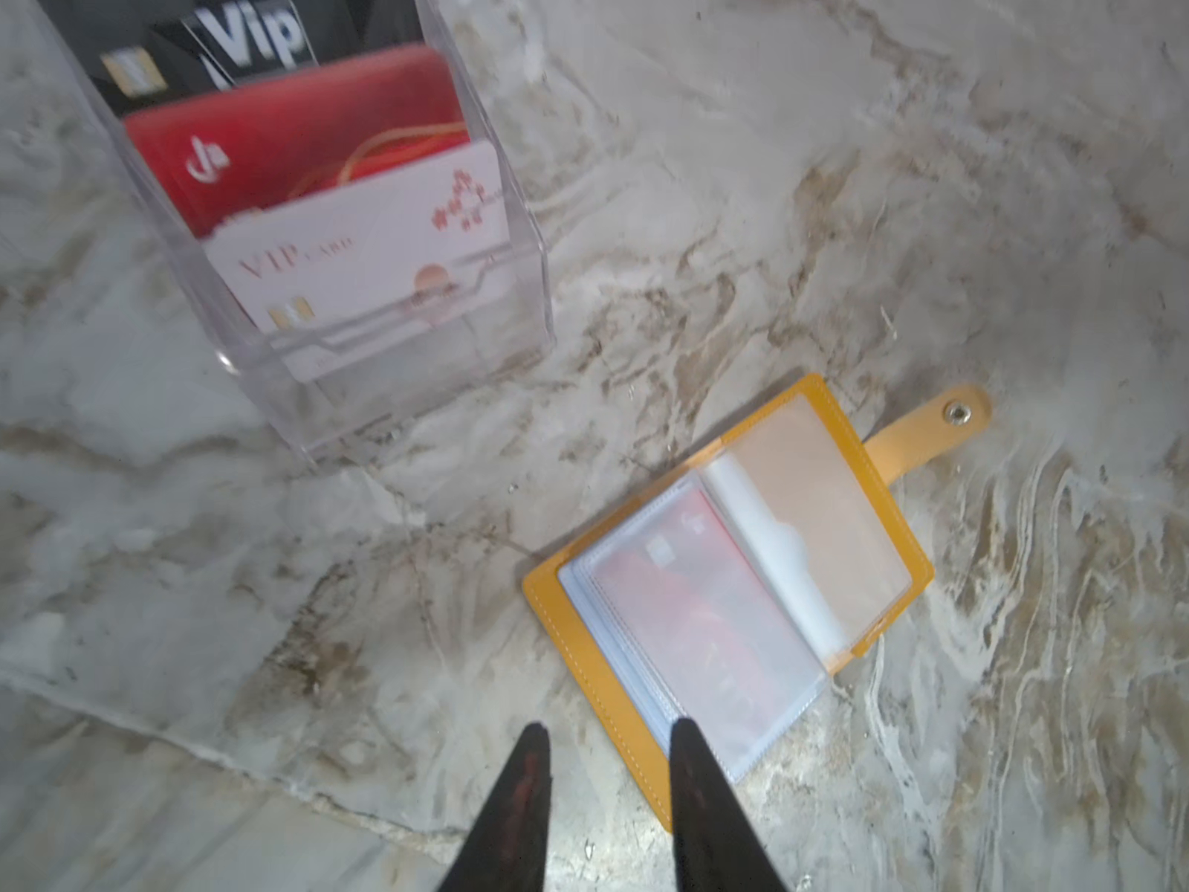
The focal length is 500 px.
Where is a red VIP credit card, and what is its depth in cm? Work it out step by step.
Pixel: (239, 150)
Opposite edges: (157, 178), (454, 93)
Size in the image = sqrt((454 - 157)^2 + (178 - 93)^2) = 309 px
Actual size: about 8.7 cm
Depth = focal length * actual size / size in the image = 500 * 8.7 / 309 = 14.1 cm
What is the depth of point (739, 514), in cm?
20.8
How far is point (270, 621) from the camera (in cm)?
17.2
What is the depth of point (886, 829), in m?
0.21
